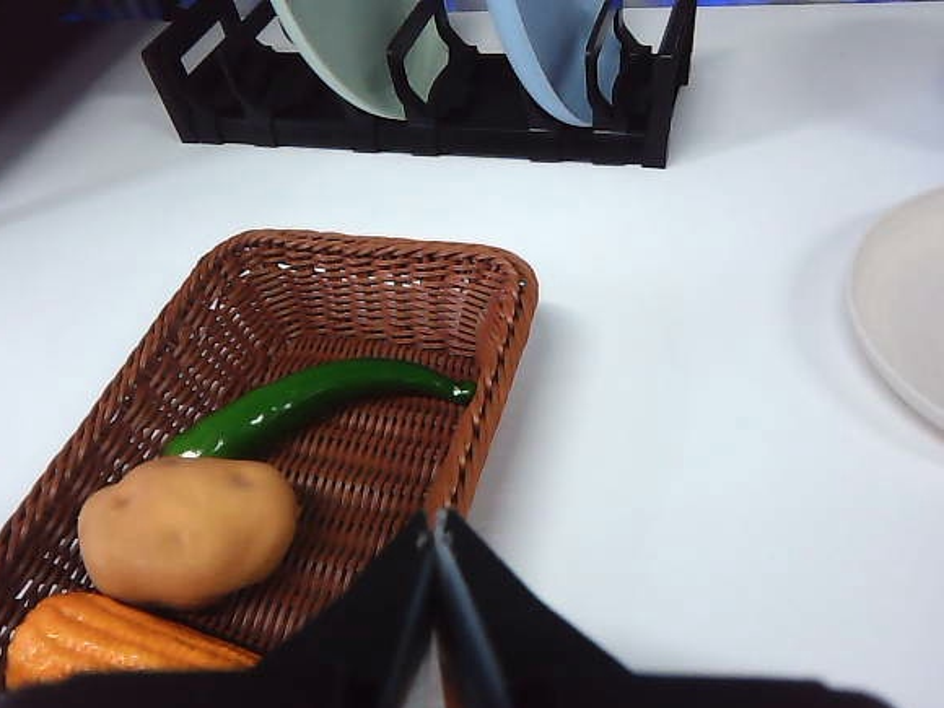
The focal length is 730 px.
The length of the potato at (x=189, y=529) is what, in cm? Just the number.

9.1

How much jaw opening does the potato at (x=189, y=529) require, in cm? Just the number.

6.2

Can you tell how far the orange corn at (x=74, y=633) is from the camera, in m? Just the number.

0.292

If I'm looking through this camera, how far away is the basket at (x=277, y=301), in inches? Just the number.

17.3

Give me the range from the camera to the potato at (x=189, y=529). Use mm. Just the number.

298

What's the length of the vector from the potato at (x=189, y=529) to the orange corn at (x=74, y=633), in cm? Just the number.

5.9

